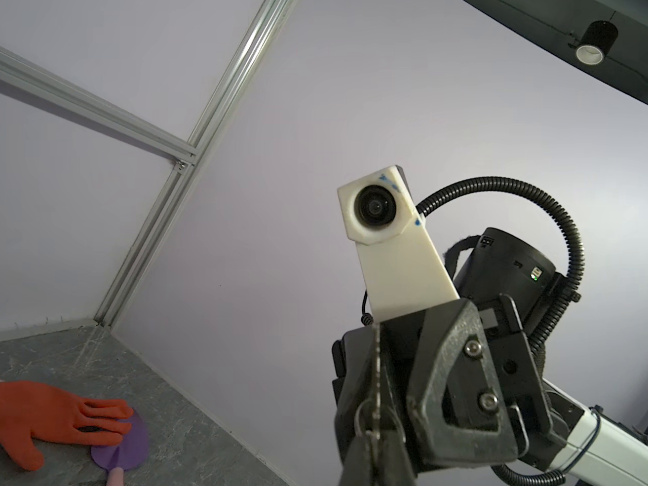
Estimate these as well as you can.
<question>which is nearer, the surface at (94,371) or the surface at (630,440)
A. the surface at (630,440) B. the surface at (94,371)</question>
<answer>A</answer>
<question>Seen from the camera, which is farther off, the surface at (241,281) or the surface at (50,120)?
A. the surface at (50,120) B. the surface at (241,281)</question>
<answer>B</answer>
<question>Could you tell me how far apart the surface at (94,472) and the surface at (630,440) really are?
A. 12.4 inches B. 50.5 inches C. 25.0 inches D. 101.6 inches</question>
<answer>C</answer>
<question>How far into the scene is the surface at (94,472), counting from the camera?
A. 19.4 inches B. 31.4 inches</question>
<answer>A</answer>
<question>Which one is closer to the lens, the surface at (65,459) or the surface at (483,167), in this image?
A. the surface at (65,459) B. the surface at (483,167)</question>
<answer>A</answer>
